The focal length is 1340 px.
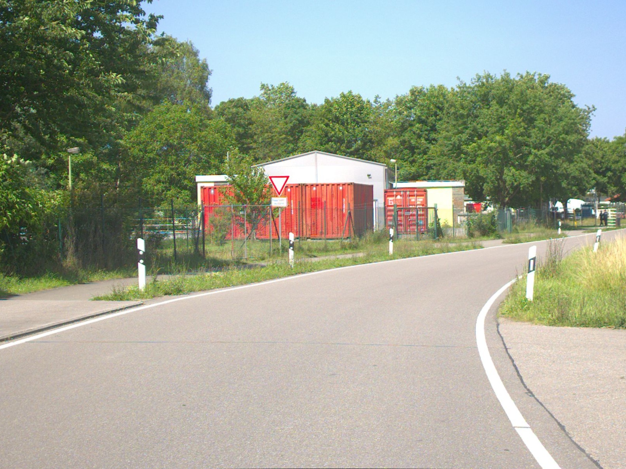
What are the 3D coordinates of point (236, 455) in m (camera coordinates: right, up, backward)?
(-0.48, -1.39, -8.49)

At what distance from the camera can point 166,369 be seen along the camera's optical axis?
13.0m

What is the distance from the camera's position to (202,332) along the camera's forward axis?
1729cm

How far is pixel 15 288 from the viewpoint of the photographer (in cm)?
2513

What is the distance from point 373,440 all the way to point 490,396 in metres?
2.57

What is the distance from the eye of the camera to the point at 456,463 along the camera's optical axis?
8.36 metres

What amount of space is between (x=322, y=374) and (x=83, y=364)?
2514mm

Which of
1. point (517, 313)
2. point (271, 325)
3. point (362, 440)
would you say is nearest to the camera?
point (362, 440)

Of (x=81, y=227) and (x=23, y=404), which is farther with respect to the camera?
(x=81, y=227)

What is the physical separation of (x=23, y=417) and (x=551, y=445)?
3.88 m

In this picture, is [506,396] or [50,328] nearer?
[506,396]

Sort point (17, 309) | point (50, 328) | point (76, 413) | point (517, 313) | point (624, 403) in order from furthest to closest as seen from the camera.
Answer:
1. point (517, 313)
2. point (17, 309)
3. point (50, 328)
4. point (624, 403)
5. point (76, 413)

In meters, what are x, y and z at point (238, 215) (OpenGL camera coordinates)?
(-2.89, 0.71, -51.78)

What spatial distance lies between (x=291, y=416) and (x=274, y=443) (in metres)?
1.16

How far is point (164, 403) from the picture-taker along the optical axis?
423 inches

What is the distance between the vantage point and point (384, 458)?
8.43 metres

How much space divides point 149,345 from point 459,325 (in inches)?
226

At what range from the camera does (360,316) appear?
67.1 feet

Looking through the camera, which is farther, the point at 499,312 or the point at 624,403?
the point at 499,312

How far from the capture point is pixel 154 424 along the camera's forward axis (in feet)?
31.5

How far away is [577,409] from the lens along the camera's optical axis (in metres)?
10.9

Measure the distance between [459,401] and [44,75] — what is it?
22047mm

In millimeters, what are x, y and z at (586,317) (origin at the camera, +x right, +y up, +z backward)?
(4037, -1222, -19738)
